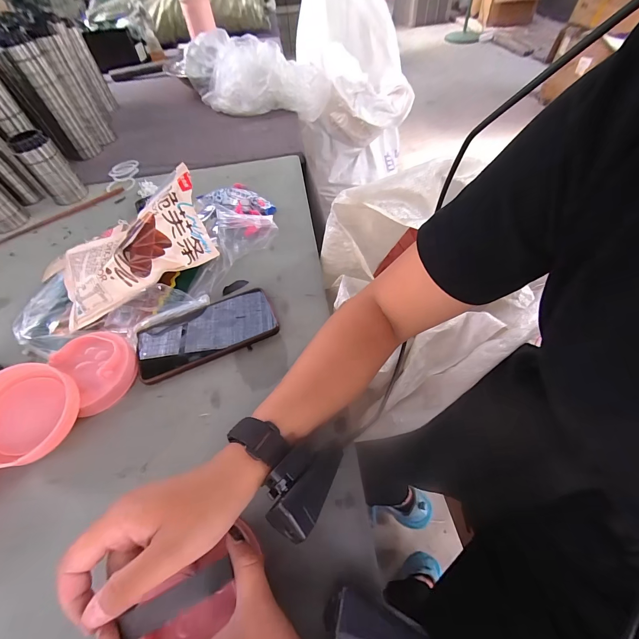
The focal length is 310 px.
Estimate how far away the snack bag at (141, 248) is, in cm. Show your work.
Edges: (183, 164), (70, 332)
Physical span ≈ 27.6 cm
Span in pixels = √((183 - 70)² + (332 - 164)²) = 202 px
Depth = focal length × physical span / span in pixels = 310 × 27.6 / 202 = 42.4 cm
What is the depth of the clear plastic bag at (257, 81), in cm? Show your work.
Edges: (183, 62), (331, 90)
Physical span ≈ 36.9 cm
Span in pixels = √((331 - 183)² + (90 - 62)²) = 151 px
Depth = focal length × physical span / span in pixels = 310 × 36.9 / 151 = 75.8 cm
